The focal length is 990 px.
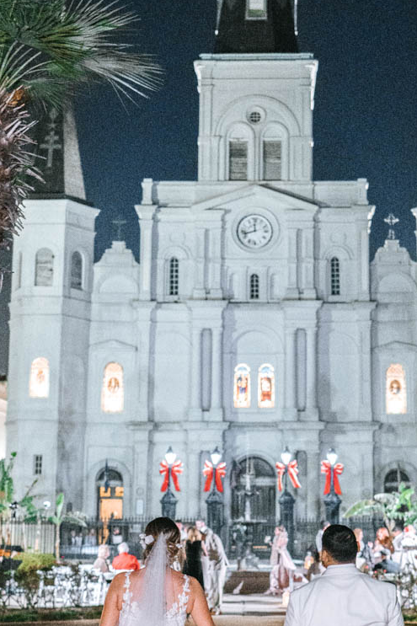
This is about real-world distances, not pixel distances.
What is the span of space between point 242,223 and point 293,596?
1740 inches

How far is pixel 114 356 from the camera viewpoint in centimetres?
4871

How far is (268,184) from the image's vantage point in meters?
48.8

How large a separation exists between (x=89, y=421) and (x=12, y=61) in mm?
38354

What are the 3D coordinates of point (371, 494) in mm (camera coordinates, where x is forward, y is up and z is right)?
(45040, -8423, 7565)

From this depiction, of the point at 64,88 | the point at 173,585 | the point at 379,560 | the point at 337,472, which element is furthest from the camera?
the point at 337,472

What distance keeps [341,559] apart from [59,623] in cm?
1553

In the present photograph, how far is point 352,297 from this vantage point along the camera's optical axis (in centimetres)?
4842

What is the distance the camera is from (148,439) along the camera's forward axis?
154 feet

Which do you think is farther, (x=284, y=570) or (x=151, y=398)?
(x=151, y=398)

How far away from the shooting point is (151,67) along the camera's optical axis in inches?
408

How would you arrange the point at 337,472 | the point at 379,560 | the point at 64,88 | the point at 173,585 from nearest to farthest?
the point at 173,585 → the point at 64,88 → the point at 379,560 → the point at 337,472

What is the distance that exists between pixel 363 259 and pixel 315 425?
8.80 meters

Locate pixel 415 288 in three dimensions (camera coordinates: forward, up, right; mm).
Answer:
(49059, 1205, 10338)

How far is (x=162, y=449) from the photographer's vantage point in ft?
154

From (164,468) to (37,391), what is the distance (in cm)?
772

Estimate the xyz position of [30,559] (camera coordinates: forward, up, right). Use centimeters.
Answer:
(3231, -814, -586)

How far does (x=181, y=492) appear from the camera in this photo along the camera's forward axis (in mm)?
45233

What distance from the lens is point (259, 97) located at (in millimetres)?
51330

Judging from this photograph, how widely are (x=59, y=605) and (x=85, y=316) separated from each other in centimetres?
2735

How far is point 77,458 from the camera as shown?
4672 centimetres

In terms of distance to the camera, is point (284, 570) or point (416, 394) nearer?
point (284, 570)

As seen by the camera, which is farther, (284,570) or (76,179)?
(76,179)
